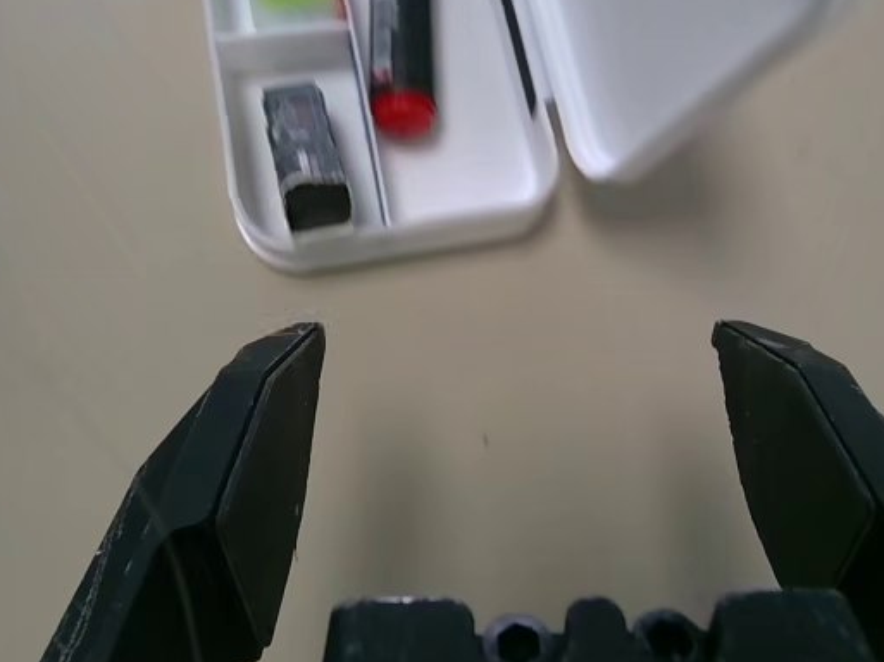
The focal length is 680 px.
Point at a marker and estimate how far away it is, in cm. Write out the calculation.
Location: (398, 14)
Opposite edges: (371, 18), (431, 18)
Apparent size = 431 − 371 = 60 px
True size ≈ 1.7 cm
Distance from the camera = focal length × true size / apparent size = 680 × 1.7 / 60 = 19.3 cm
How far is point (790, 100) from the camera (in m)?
0.22
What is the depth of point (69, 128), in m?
0.18
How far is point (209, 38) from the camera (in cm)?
18.4
